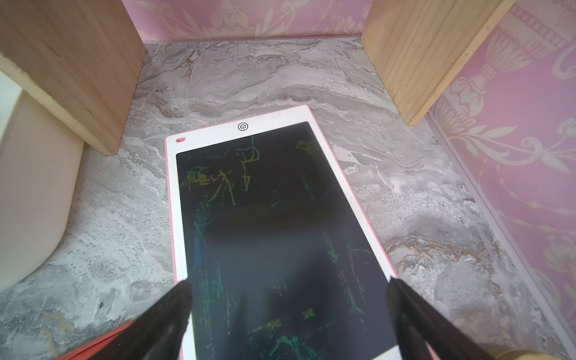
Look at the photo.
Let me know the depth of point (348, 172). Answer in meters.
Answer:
0.24 m
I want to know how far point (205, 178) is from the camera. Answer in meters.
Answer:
0.22 m
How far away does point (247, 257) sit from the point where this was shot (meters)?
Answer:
0.19 m
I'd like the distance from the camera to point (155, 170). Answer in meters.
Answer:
0.23 m
